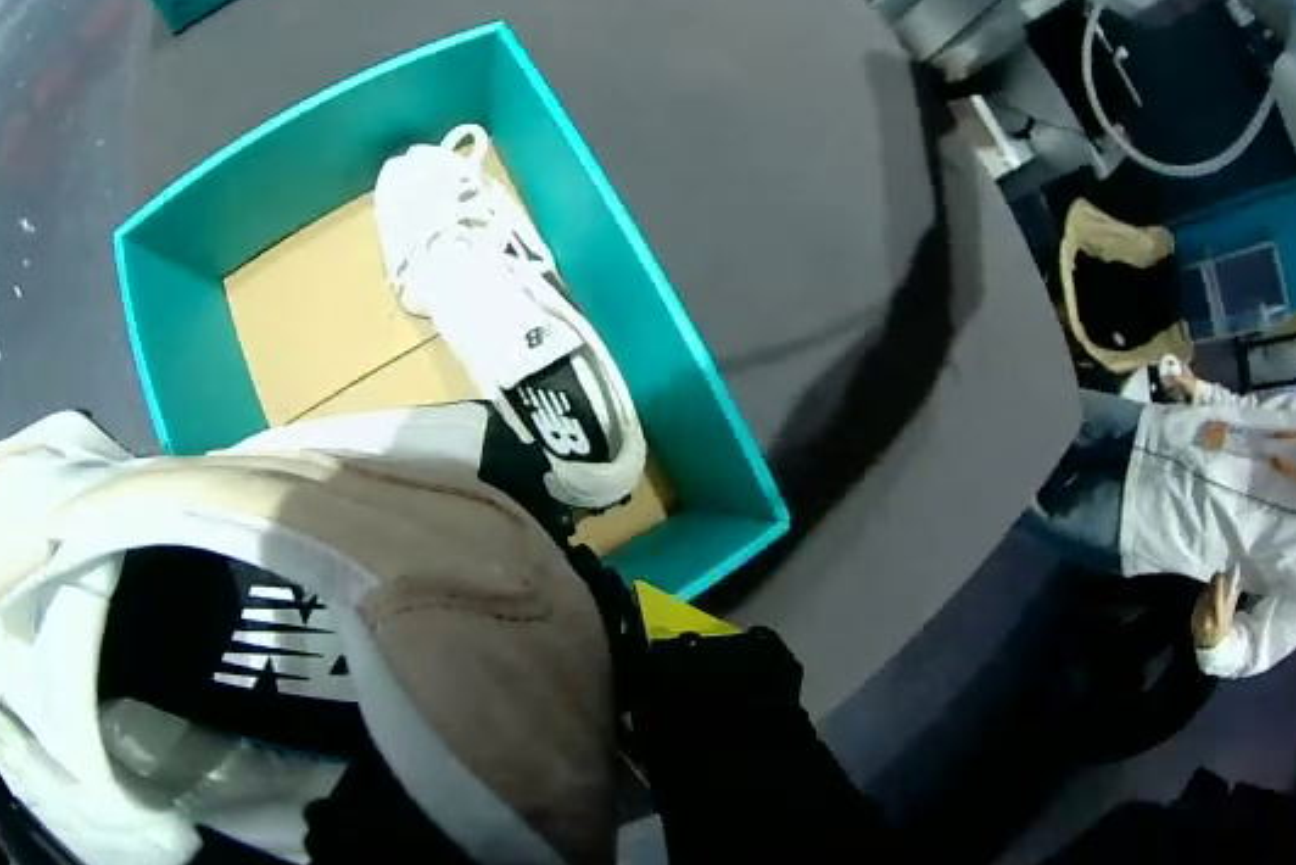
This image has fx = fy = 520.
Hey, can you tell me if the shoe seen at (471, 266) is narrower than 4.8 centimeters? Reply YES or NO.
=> NO
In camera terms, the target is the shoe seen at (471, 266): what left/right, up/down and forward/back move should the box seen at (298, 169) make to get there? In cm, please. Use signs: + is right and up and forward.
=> 13.9, -8.4, 0.4
